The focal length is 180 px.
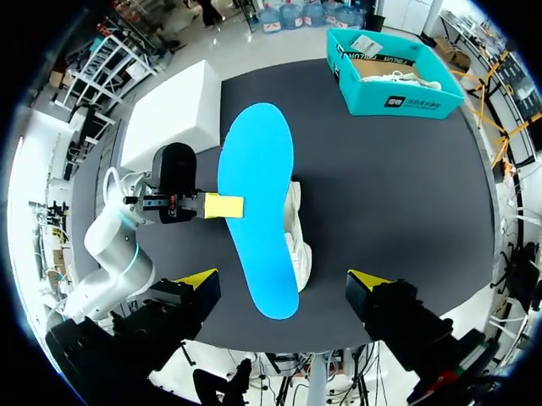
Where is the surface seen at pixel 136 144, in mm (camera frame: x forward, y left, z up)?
(412, 488, 213)

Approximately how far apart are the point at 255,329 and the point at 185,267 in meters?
0.296

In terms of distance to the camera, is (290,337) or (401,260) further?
(290,337)

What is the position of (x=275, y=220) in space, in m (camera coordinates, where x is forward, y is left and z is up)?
(0.166, 0.008, -0.011)

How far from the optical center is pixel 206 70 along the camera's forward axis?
0.404 metres

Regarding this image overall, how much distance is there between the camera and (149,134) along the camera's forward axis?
40.1 cm

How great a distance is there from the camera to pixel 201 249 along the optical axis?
1.609ft

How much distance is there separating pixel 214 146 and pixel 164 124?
0.593 feet

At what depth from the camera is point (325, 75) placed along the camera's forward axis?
0.472 m

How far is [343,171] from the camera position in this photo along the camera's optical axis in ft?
1.443

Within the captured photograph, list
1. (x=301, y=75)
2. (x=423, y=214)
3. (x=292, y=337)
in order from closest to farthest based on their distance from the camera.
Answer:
(x=423, y=214)
(x=292, y=337)
(x=301, y=75)

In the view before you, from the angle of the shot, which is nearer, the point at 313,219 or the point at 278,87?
the point at 313,219

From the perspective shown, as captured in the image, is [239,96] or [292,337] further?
[239,96]

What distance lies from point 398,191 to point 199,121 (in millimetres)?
555

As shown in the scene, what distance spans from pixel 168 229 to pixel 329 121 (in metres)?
0.621

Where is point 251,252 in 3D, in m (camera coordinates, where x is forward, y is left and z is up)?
(0.173, 0.033, -0.045)

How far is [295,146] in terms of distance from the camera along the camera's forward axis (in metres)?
0.466

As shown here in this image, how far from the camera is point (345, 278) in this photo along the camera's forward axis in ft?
1.363

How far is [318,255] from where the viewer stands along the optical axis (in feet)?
1.421

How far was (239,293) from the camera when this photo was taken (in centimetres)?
46.0

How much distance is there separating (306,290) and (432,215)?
0.421m

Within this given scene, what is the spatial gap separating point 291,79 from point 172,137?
1.391 feet

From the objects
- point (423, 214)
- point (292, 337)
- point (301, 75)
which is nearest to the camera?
point (423, 214)
